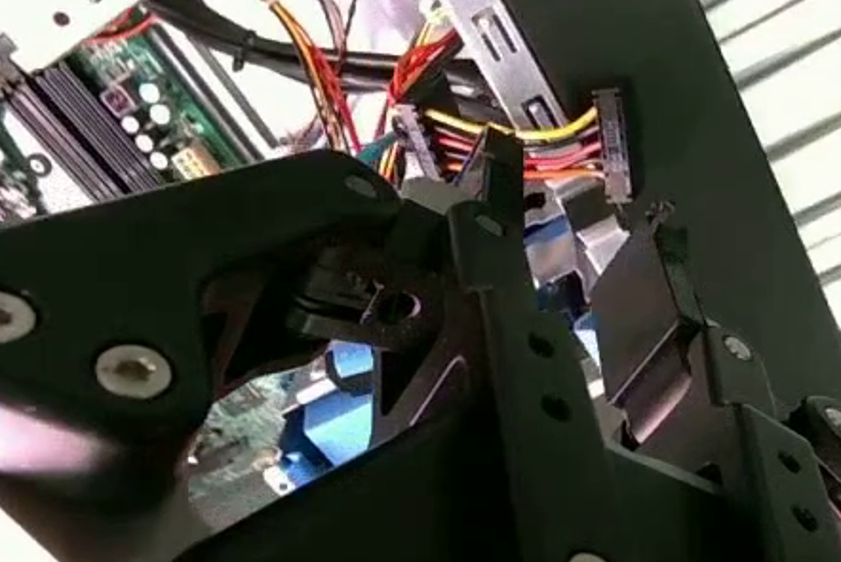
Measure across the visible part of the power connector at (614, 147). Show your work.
Real span: about 2.5 cm
Opposite edges: (607, 88), (622, 209)
Span in the image = sqrt((622 - 607)^2 + (209 - 88)^2) = 122 px
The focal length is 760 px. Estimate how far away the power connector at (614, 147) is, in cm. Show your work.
Distance from the camera = focal length * real span / span in the image = 760 * 2.5 / 122 = 15.6 cm
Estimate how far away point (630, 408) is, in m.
0.128
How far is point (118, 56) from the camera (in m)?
0.314
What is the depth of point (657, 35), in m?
0.162
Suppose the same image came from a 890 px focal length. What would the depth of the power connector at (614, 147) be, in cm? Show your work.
Distance from the camera = focal length * real span / span in the image = 890 * 2.5 / 122 = 18.2 cm
